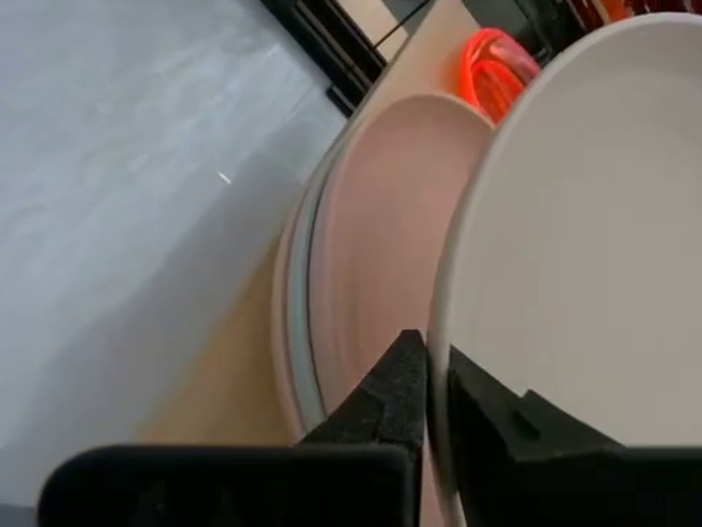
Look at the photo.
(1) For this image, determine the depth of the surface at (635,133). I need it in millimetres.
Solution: Roughly 138 millimetres.
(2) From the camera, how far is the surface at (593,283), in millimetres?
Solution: Roughly 138 millimetres.
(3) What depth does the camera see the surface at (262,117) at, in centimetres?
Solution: Roughly 38.3 centimetres.
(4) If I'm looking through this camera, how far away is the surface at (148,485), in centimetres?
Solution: Roughly 3.7 centimetres.
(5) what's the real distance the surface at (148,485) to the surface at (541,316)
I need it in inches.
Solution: Roughly 4.6 inches.
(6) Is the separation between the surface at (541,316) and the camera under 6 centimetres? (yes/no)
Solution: No.
